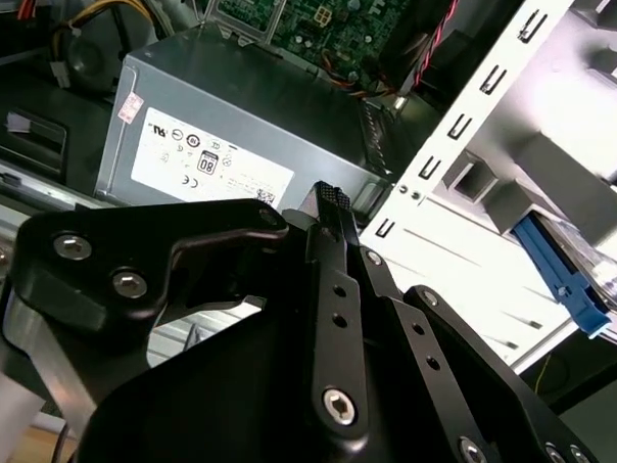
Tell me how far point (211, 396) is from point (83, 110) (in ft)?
1.061

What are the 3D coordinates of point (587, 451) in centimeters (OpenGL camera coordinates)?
(5.8, -4.6, -8.4)

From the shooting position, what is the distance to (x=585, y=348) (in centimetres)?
162.2

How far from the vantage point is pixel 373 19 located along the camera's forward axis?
0.956 feet

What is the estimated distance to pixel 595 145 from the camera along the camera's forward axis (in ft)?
1.128

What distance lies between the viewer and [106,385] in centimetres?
6.4

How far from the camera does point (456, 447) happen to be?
6.5 centimetres

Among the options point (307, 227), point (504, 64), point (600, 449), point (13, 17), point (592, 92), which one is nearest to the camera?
point (307, 227)

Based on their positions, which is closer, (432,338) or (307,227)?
(432,338)

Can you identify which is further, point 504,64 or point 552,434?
point 504,64

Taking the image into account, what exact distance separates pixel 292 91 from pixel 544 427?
0.221 meters

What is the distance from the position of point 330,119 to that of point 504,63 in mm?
106

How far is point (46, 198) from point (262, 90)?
131 mm

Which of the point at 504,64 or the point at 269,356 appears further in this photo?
the point at 504,64

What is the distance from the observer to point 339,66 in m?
0.309

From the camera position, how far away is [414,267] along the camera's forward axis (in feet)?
1.424

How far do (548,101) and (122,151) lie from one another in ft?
1.053

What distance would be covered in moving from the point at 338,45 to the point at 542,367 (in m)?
1.827

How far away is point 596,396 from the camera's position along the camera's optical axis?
1713mm

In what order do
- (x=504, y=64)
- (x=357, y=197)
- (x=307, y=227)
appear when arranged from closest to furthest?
(x=307, y=227) < (x=504, y=64) < (x=357, y=197)

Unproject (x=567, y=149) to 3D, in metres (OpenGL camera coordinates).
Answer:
(0.222, 0.070, -0.348)

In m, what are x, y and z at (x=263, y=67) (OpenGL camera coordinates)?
(-0.030, 0.107, -0.265)

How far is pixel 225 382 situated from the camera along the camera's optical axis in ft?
0.223
